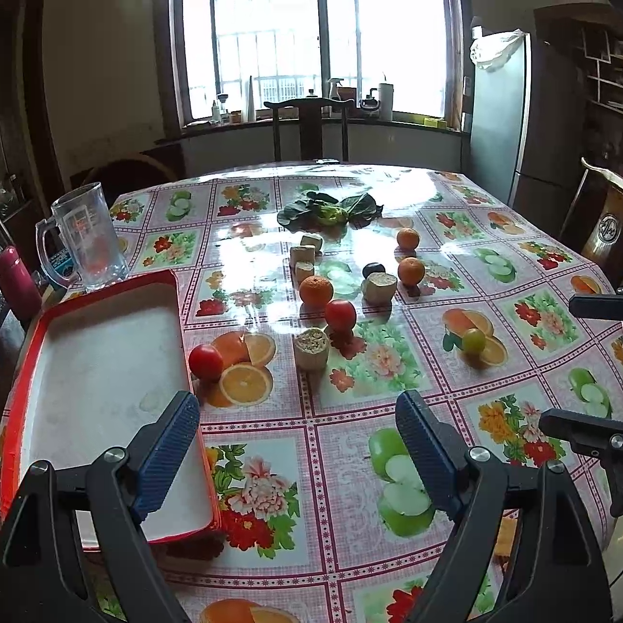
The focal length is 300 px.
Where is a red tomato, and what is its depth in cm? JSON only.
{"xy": [205, 362], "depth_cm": 24.1}
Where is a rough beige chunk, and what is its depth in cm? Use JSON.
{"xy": [378, 288], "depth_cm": 30.7}
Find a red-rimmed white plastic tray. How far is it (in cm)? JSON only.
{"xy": [104, 362], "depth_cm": 26.6}
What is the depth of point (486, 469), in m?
0.062
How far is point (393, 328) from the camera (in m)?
0.296
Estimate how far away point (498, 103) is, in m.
1.026
